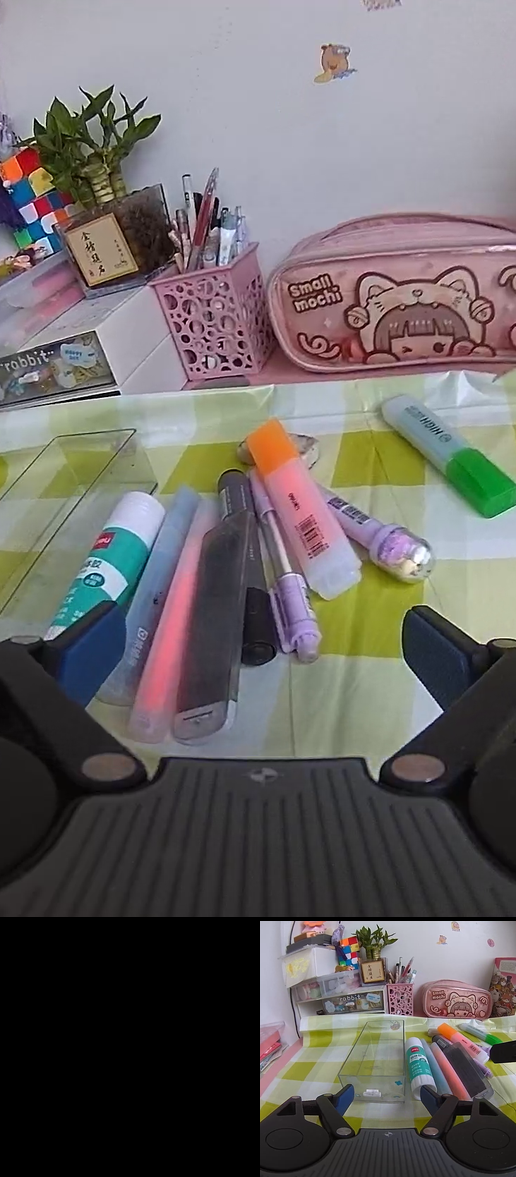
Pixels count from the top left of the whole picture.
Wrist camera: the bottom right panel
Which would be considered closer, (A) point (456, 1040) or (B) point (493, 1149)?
(B) point (493, 1149)

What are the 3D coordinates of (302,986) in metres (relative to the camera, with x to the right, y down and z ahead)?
(-0.197, -0.145, 0.276)

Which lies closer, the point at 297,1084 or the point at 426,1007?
the point at 297,1084

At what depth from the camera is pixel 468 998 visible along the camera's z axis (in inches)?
13.50

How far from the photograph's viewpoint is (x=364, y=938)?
30.5 cm

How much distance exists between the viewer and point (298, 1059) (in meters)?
0.260

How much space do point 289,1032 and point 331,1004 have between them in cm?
31.1

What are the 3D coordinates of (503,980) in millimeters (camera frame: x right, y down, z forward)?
(350, -213, 309)

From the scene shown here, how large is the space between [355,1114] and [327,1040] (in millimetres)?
214

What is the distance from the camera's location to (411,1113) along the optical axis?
0.486 feet

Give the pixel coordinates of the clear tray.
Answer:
(373, 1059)

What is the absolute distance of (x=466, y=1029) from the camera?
31.0 cm

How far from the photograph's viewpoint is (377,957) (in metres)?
0.341

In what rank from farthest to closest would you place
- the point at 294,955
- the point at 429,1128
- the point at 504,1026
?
the point at 504,1026, the point at 294,955, the point at 429,1128

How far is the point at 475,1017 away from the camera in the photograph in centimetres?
37.2

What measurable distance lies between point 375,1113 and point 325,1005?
270 mm

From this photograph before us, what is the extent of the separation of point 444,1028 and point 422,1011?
0.177m

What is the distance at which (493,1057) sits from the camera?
0.107 metres
